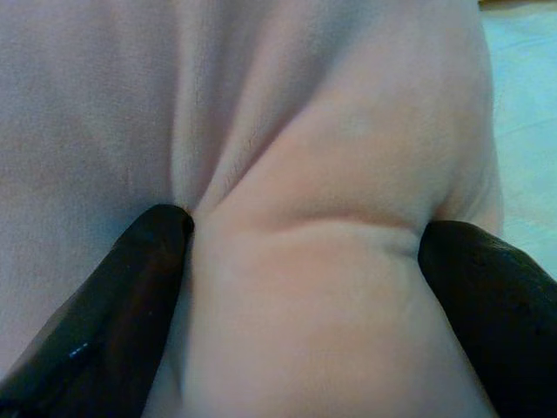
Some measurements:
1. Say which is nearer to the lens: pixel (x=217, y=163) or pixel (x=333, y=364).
Pixel (x=333, y=364).
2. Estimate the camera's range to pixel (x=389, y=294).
0.075 meters.
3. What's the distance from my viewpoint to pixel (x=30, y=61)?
0.071 meters.
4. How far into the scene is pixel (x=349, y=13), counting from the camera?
0.078 meters.
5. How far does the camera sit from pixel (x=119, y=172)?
0.084 meters.
